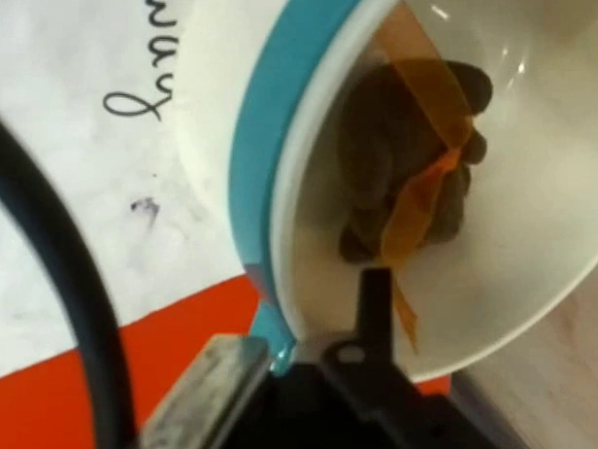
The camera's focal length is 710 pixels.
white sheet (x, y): column 7, row 261
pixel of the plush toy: column 375, row 139
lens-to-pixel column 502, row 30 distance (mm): 182
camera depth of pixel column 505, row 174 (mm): 199
